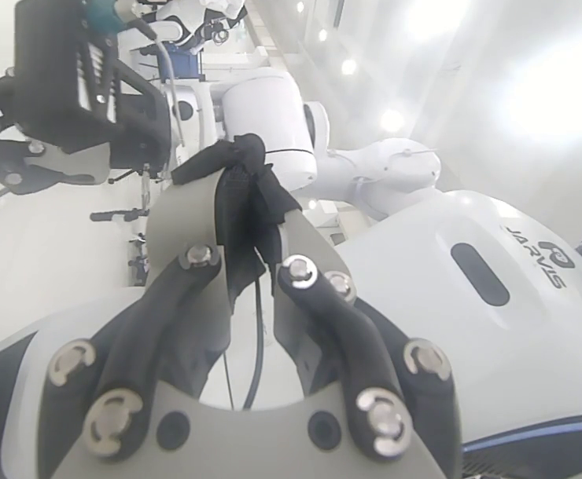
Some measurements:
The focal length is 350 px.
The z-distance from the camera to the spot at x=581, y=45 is 3245 mm.
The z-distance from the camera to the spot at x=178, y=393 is 71 mm.
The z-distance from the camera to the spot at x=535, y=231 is 401 mm.
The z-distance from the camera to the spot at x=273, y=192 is 119 mm.
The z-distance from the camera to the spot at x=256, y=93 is 272 mm.
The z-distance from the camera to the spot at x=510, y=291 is 363 mm.
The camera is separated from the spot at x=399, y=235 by 432 mm.
